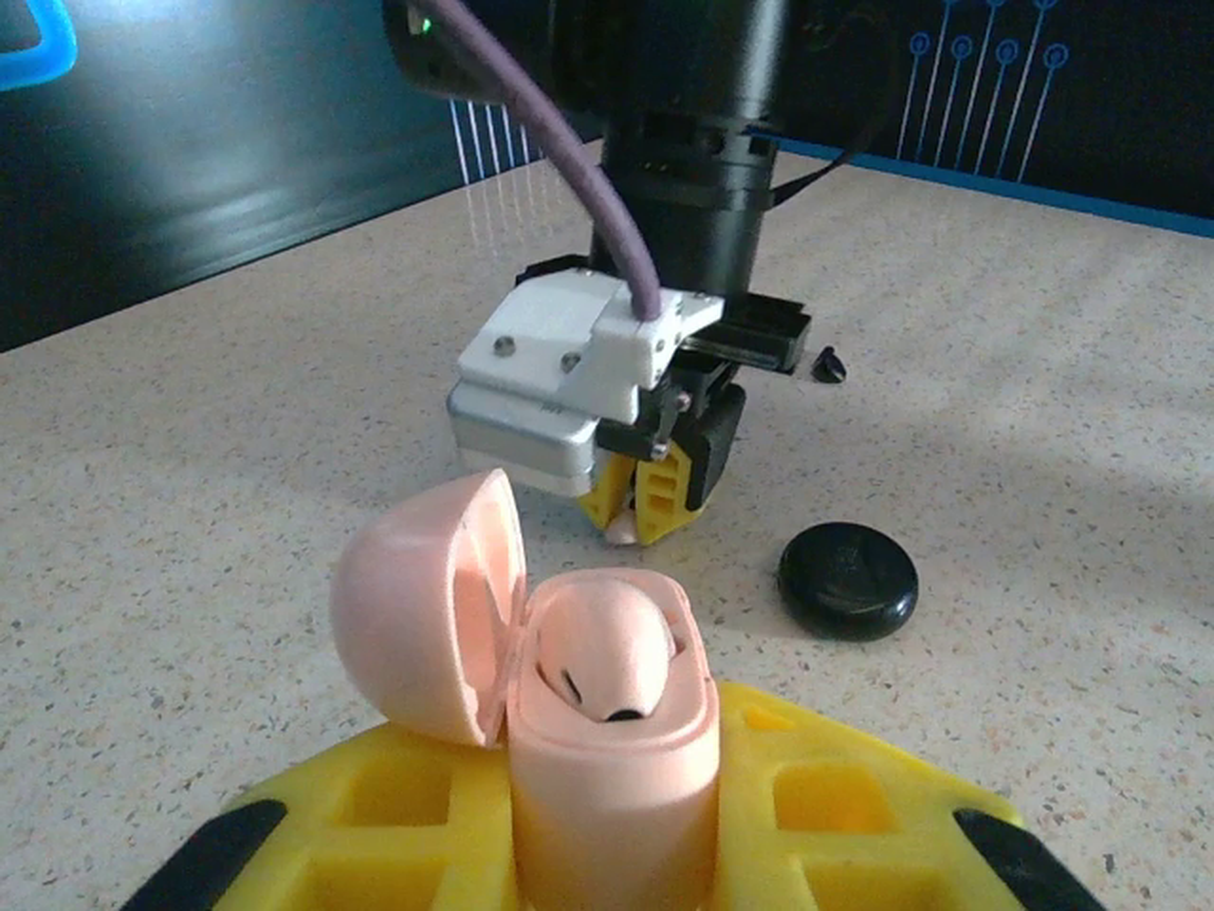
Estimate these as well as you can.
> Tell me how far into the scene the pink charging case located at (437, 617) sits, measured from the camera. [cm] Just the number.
6.2
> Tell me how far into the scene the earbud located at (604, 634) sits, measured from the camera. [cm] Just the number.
7.0
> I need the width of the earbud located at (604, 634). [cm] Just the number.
1.3
